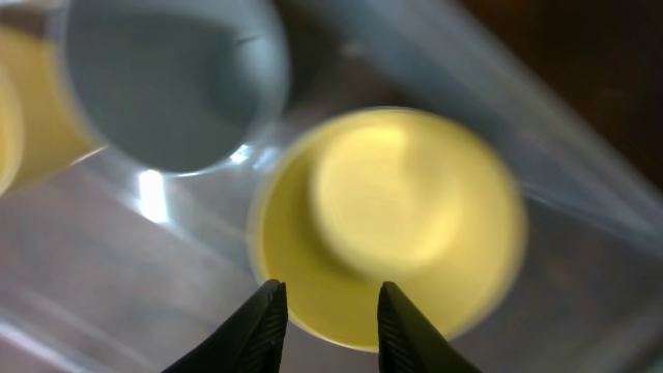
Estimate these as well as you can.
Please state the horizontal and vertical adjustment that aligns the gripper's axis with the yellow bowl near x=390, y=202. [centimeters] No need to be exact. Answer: right: 4 cm / down: 2 cm
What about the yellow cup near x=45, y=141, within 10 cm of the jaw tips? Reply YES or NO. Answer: NO
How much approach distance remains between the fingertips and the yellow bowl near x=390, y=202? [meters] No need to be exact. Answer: 0.10 m
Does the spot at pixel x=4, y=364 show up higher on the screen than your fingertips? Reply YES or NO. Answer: NO
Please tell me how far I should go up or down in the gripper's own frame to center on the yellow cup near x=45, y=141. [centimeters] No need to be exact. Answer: up: 3 cm
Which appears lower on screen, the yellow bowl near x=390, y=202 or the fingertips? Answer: the fingertips
